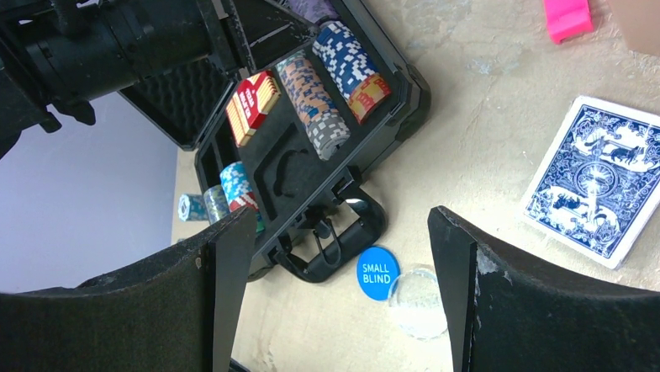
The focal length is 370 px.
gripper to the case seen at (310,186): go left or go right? I'm going with left.
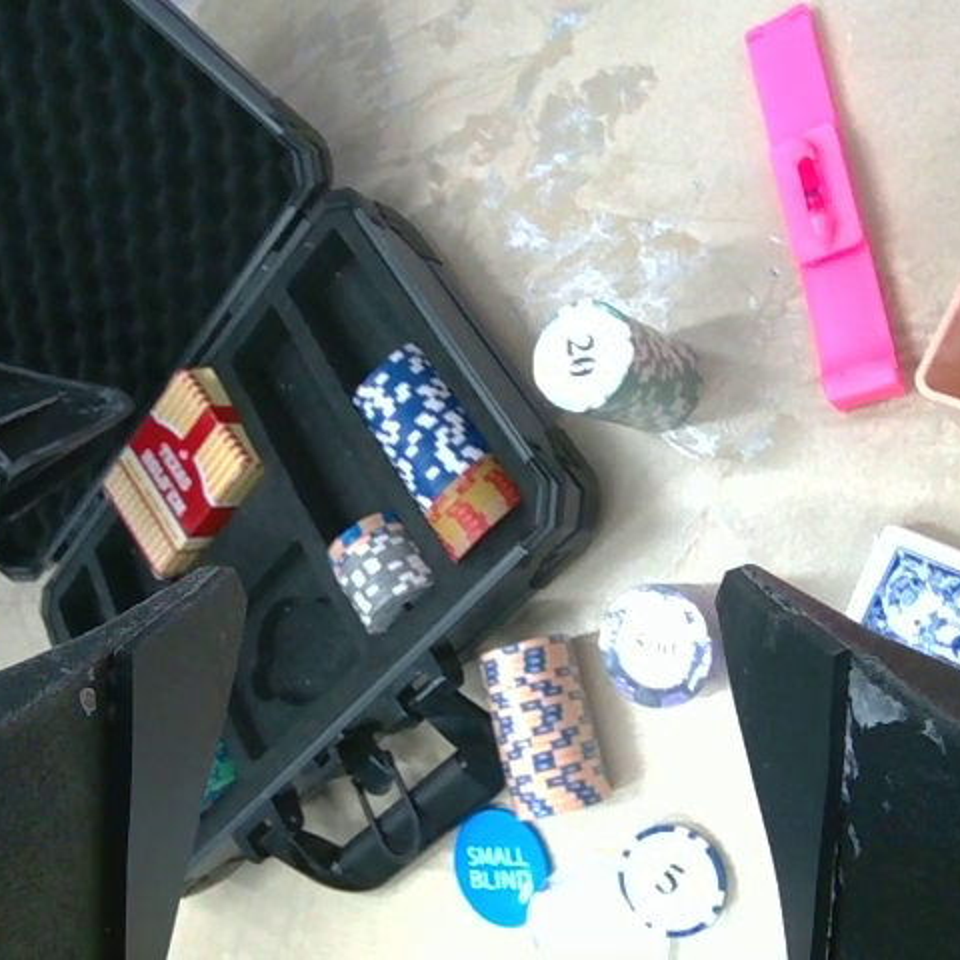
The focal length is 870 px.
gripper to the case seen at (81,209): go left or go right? I'm going with left.
